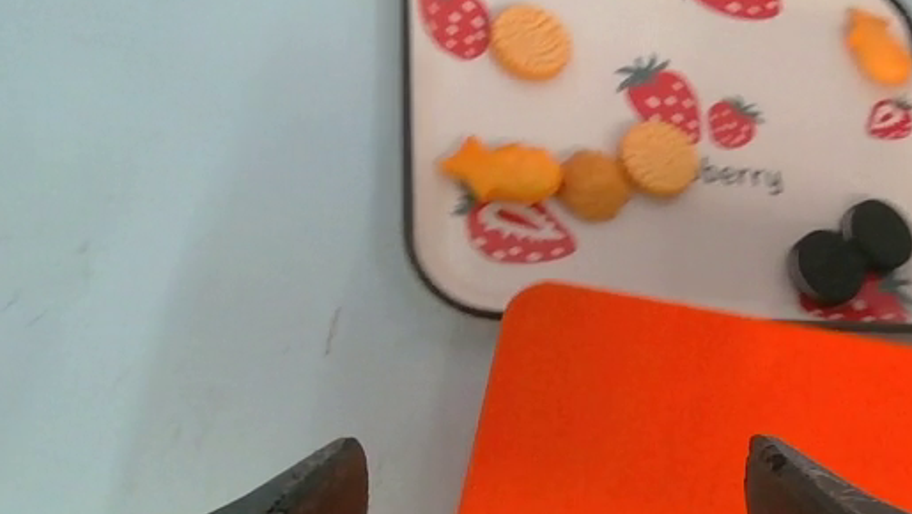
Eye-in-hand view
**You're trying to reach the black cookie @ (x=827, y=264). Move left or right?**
Right.

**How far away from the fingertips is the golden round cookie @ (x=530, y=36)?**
364 mm.

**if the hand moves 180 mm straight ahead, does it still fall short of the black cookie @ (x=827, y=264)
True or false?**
True.

